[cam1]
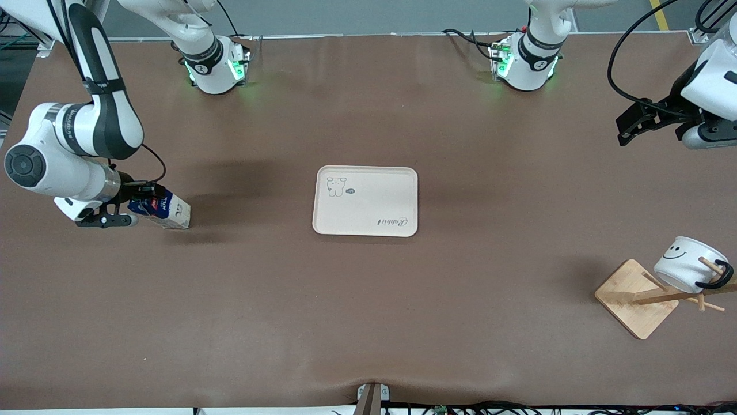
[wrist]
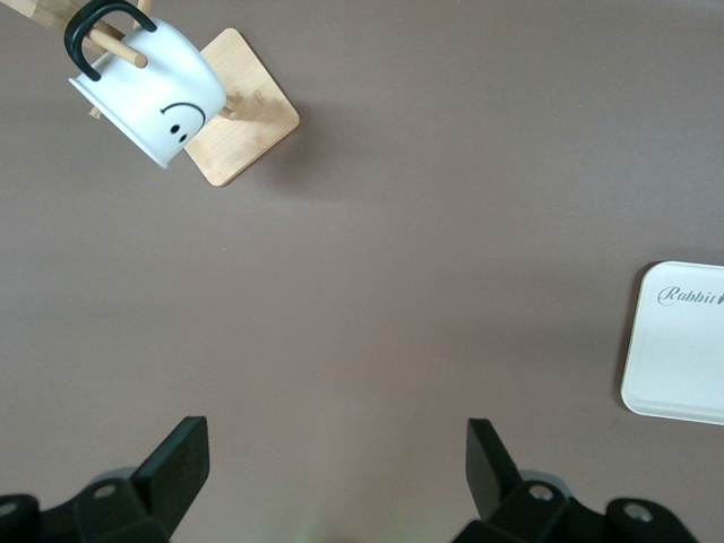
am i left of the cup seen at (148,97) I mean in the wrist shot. no
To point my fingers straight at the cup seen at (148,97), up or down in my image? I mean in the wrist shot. up
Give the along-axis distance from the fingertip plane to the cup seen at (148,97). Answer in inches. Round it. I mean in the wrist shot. 7in
